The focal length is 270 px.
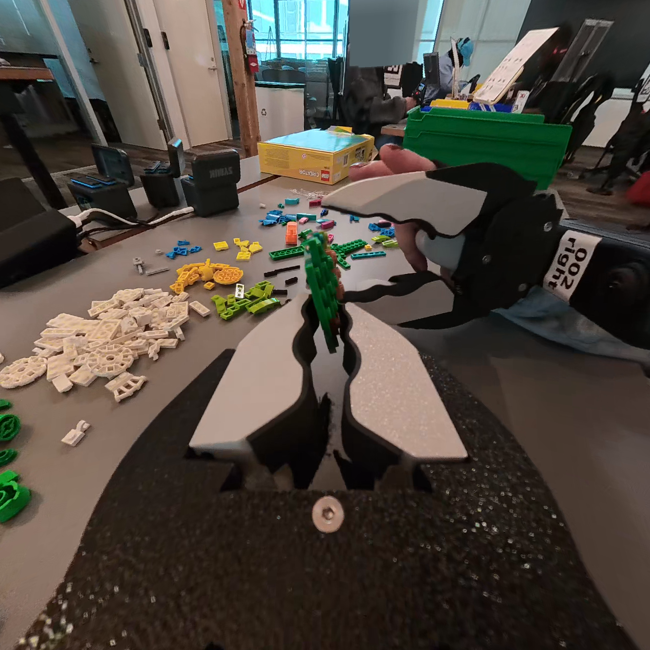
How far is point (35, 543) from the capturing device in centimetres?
13.3

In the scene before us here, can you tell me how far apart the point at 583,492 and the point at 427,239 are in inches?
7.02

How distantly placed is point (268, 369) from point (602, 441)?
23.5 cm

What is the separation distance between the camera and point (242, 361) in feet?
0.29

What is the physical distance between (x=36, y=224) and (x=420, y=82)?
3.37 m

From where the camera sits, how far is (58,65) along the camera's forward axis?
2.81 m

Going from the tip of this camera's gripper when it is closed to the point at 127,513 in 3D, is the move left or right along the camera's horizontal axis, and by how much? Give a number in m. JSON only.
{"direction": "left", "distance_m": 0.038}

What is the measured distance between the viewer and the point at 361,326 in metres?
0.11

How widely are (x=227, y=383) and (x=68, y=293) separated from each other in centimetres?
31.1

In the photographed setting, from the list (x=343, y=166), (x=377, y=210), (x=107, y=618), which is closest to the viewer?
(x=107, y=618)

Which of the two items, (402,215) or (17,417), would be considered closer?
(402,215)

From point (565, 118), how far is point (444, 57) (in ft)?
5.15

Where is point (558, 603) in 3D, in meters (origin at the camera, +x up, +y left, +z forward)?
(-0.041, -0.034, 0.040)

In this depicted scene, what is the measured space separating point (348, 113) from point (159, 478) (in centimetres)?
225.5

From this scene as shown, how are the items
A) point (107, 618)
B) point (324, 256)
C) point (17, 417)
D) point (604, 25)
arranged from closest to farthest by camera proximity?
1. point (107, 618)
2. point (324, 256)
3. point (17, 417)
4. point (604, 25)

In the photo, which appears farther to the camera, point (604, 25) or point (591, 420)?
point (604, 25)

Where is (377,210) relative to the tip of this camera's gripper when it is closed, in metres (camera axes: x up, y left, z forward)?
(0.051, -0.028, 0.003)

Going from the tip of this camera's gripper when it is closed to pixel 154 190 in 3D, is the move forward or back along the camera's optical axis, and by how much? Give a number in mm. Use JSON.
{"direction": "forward", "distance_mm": 297}

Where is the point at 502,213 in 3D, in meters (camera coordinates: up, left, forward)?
(0.065, -0.103, 0.158)

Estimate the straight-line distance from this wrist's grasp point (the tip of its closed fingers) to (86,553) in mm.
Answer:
116

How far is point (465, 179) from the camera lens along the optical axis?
5.83 inches

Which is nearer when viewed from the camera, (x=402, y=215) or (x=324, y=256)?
(x=324, y=256)

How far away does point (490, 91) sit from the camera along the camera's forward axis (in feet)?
6.39

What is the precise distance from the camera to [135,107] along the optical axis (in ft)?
12.02

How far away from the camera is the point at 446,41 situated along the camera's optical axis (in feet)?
16.34

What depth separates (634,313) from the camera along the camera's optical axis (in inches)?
4.74

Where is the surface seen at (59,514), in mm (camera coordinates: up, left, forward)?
(-99, 139, 142)
